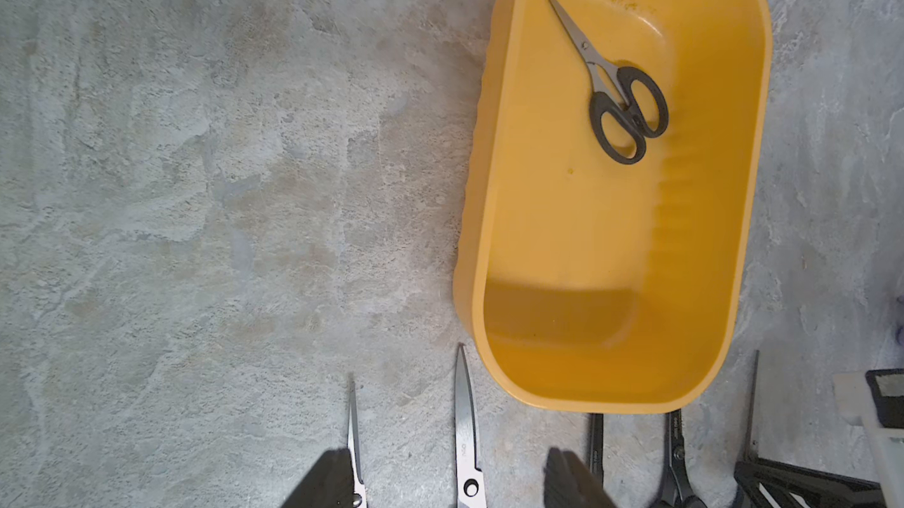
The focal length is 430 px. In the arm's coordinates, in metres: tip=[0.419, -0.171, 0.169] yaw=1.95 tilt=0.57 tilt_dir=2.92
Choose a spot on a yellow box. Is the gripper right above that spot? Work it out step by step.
Yellow box: at (602, 251)
Where the gripper would land: (362, 314)
Offset right in the image ~ 0.156 m
Offset up in the image ~ 0.030 m
Image right, in the arm's axes = (cos(yaw), sin(yaw)) = (cos(1.95), sin(1.95)) = (-0.370, 0.929)
Image up, in the arm's axes = (-sin(yaw), cos(yaw)) = (-0.929, -0.370)
Move = offset right * image right + offset up * image up = 0.156 * (-0.370, 0.929) + 0.030 * (-0.929, -0.370) = (-0.086, 0.134) m
Target = tip + move = (0.419, -0.171) + (-0.086, 0.134) = (0.333, -0.037) m
Distance to move = sqrt((-0.086)**2 + 0.134**2) = 0.159 m
Lined up (within 0.02 m)? 0.159 >= 0.02, so no
